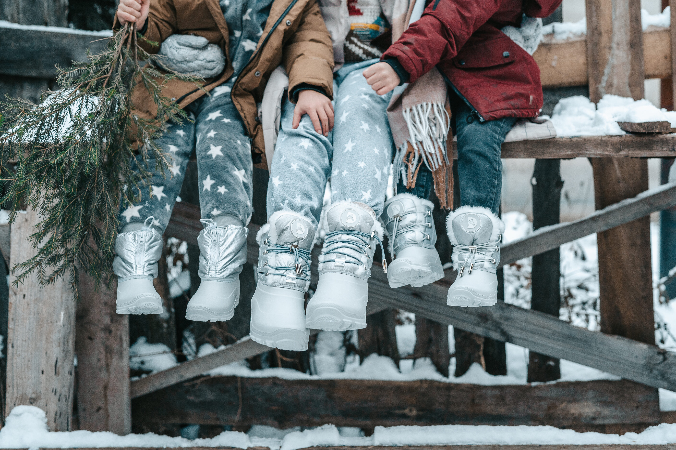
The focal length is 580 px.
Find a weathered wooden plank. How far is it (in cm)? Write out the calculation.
Location: (395, 405)
Endpoints: (132, 405), (655, 405)
Size in pixels = 655 - 132 = 523 px
True size: about 140.6 cm
Depth = focal length * true size / size in pixels = 580 * 140.6 / 523 = 155.9 cm
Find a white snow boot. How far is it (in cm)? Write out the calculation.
Location: (282, 282)
Endpoints: (278, 347), (287, 211)
Size in pixels = sqrt((287 - 278)^2 + (347 - 211)^2) = 136 px
True size: about 23.3 cm
Depth = focal length * true size / size in pixels = 580 * 23.3 / 136 = 99.4 cm
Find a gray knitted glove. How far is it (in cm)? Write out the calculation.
Location: (192, 55)
Endpoints: (159, 47), (224, 64)
Size in pixels = sqrt((224 - 159)^2 + (64 - 47)^2) = 67 px
True size: about 14.0 cm
Depth = focal length * true size / size in pixels = 580 * 14.0 / 67 = 121.2 cm
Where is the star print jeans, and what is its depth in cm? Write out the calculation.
Location: (335, 151)
Endpoints: (268, 216), (376, 59)
Size in pixels = sqrt((376 - 268)^2 + (216 - 59)^2) = 191 px
True size: about 35.5 cm
Depth = focal length * true size / size in pixels = 580 * 35.5 / 191 = 107.8 cm
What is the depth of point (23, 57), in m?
1.526
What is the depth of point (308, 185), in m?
1.049
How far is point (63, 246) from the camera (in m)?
1.098
